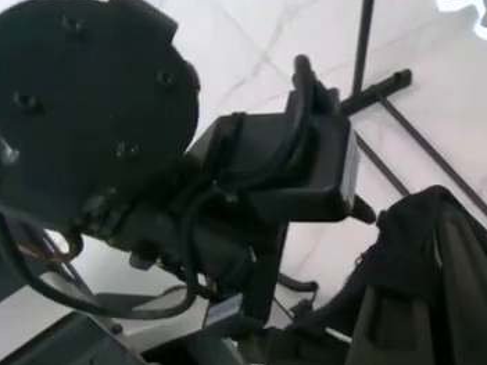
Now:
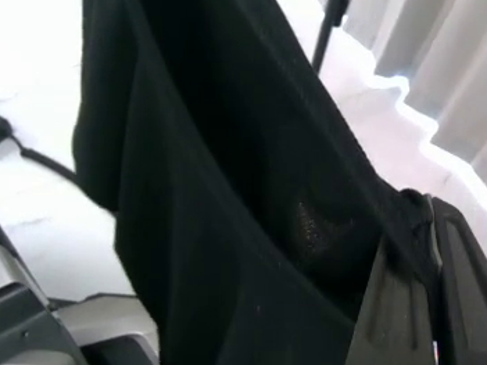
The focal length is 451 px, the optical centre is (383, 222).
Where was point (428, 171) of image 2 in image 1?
out of view
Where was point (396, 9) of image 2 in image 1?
out of view
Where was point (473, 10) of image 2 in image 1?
out of view
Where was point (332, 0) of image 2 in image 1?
out of view
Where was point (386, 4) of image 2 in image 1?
out of view
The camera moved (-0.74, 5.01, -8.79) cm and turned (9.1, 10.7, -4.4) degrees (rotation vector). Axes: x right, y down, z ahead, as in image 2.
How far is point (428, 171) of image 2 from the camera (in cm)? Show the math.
Same point in image 1: out of view, so can't triangulate
Depth ≈ 146.9 cm
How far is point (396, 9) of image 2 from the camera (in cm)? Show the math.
Same point in image 1: out of view, so can't triangulate
Depth ≈ 140.8 cm
